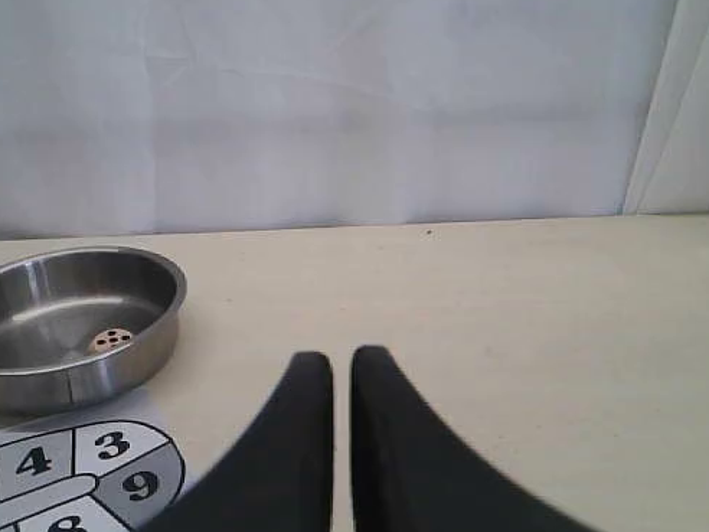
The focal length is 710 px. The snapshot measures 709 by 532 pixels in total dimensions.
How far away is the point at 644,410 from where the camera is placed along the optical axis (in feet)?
1.544

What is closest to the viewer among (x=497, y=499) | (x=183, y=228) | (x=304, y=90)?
(x=497, y=499)

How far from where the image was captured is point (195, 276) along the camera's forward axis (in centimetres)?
63.5

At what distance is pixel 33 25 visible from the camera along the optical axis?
0.618 meters

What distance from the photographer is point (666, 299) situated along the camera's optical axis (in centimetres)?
59.3

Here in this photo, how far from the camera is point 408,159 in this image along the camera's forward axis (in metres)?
0.702

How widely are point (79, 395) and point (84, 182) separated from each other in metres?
0.306

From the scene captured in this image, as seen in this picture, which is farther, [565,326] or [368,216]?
[368,216]

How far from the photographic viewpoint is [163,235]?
2.341ft

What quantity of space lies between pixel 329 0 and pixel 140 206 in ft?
0.904

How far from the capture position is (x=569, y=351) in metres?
0.527

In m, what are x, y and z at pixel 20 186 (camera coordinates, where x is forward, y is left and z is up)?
(0.691, 0.332, 0.079)

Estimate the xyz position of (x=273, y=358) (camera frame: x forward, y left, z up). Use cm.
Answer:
(51.8, 5.9, -6.7)

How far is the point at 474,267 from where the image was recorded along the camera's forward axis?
2.112ft

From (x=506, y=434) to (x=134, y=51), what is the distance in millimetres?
459

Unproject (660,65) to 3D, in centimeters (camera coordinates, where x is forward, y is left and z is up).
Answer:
(67.1, -28.1, 18.5)

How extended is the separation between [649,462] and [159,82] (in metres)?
0.502

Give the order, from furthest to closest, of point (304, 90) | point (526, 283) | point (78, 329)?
point (304, 90), point (526, 283), point (78, 329)

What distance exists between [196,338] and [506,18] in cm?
39.3

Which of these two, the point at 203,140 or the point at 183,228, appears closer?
the point at 203,140

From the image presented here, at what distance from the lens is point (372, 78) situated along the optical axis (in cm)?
66.1

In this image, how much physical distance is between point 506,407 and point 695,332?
7.02 inches
